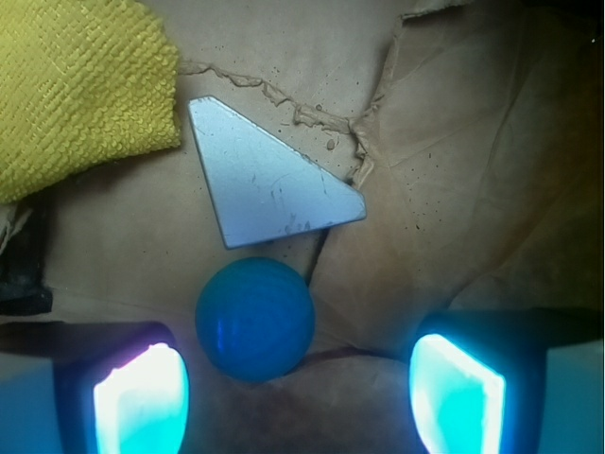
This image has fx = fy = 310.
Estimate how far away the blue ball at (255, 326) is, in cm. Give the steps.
Actual span ≈ 4.0 cm
Endpoints: (255, 257), (255, 381)
Span in the image = 381 - 257 = 124 px
Distance = focal length · actual span / span in the image = 310 · 4.0 / 124 = 10.0 cm
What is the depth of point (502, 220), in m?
0.116
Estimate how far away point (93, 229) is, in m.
0.115
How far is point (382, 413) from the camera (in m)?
0.120
